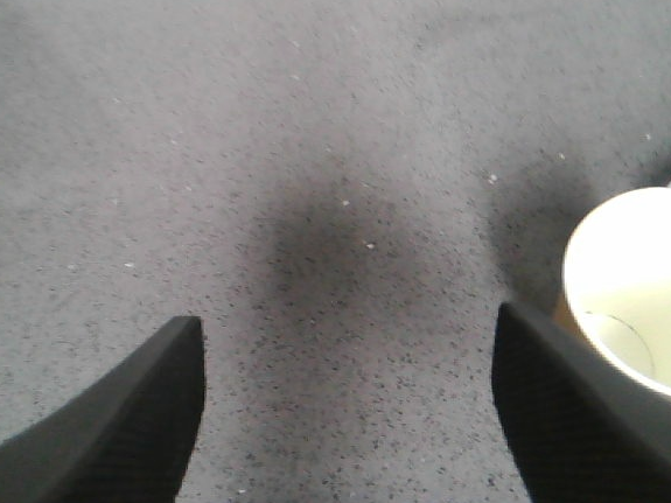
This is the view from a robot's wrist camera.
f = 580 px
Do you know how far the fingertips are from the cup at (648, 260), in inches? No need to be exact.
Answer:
The gap is 9 inches.
